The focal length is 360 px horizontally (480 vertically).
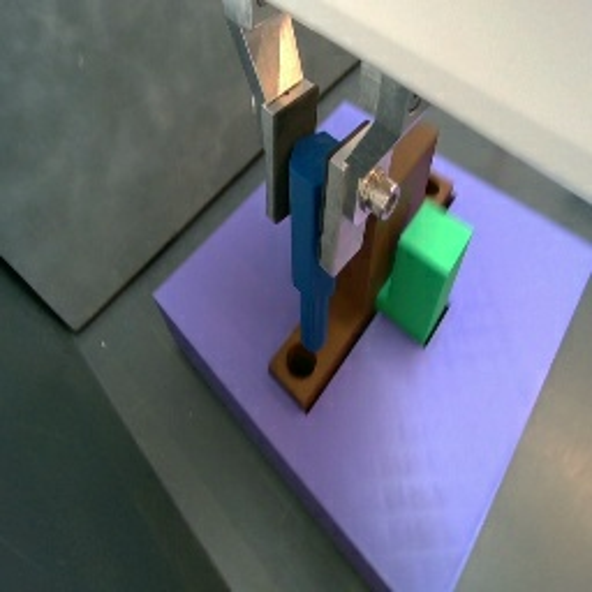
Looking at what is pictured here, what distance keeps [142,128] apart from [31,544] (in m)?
0.281

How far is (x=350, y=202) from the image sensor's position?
11.4 cm

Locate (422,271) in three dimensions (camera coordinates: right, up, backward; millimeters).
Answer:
(74, 11, -201)

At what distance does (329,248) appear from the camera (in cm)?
13.2

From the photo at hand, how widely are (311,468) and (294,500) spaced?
0.054 meters

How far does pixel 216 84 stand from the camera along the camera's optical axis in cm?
37.7

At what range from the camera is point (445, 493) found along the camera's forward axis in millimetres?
192

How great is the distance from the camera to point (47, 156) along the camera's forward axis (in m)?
0.304

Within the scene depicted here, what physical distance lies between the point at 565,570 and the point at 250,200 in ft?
0.934

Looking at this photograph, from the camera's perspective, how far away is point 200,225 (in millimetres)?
371

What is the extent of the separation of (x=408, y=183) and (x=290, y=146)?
8.7cm

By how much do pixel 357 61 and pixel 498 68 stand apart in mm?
474

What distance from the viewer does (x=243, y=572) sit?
0.754 ft

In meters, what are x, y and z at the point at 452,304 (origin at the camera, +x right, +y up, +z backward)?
(0.110, -0.003, -0.244)

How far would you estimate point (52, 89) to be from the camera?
30.5 centimetres

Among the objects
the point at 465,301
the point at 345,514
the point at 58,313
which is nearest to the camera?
the point at 345,514

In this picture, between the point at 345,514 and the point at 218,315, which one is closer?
the point at 345,514

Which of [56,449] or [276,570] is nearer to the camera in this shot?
[56,449]

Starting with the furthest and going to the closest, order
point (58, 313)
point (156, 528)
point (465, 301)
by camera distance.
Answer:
1. point (58, 313)
2. point (465, 301)
3. point (156, 528)

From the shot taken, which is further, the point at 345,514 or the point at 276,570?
the point at 276,570

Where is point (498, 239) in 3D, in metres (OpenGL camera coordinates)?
(0.155, 0.033, -0.266)

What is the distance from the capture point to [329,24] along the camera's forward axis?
82 millimetres

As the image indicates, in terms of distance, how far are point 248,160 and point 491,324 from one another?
27.1 centimetres
